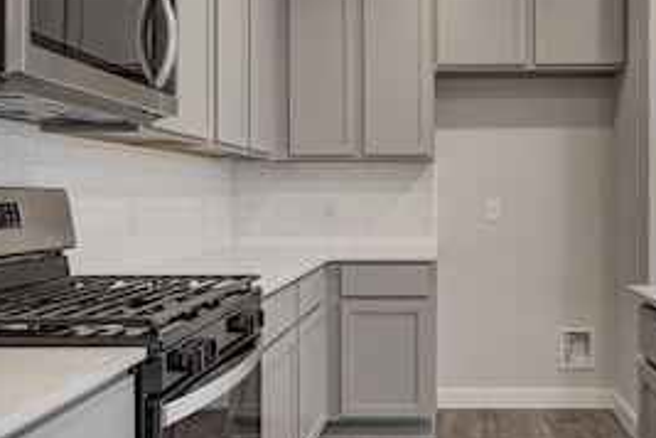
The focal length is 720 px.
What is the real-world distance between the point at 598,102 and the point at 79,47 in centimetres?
290

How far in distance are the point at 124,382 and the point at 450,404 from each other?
2.87 meters

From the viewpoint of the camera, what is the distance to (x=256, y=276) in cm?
242

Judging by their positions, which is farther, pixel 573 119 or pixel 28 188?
pixel 573 119

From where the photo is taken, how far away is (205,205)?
3532 millimetres

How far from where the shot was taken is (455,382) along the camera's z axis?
3917 millimetres

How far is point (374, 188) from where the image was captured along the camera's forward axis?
153 inches

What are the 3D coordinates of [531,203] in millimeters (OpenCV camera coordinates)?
(1112, -89, 3799)

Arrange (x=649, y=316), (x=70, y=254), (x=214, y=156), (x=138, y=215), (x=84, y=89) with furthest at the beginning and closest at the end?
(x=214, y=156), (x=138, y=215), (x=70, y=254), (x=649, y=316), (x=84, y=89)

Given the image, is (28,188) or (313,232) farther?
(313,232)

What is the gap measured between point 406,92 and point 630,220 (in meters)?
1.26

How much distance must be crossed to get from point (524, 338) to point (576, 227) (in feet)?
2.16

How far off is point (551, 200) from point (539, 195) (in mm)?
71

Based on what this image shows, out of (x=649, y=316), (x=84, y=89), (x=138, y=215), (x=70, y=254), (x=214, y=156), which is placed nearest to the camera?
(x=84, y=89)

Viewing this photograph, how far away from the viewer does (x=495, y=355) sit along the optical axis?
3871mm

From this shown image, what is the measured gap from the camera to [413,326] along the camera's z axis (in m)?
3.33

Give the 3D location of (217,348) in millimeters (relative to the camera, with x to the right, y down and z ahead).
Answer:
(-237, 286, 1682)

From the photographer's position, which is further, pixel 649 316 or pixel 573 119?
pixel 573 119

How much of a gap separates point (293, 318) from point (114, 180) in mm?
790

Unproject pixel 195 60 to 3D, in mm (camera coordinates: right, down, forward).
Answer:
(-436, -544, 2520)

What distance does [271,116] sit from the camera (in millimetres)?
3560

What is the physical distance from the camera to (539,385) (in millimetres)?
3818

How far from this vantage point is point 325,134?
364 centimetres
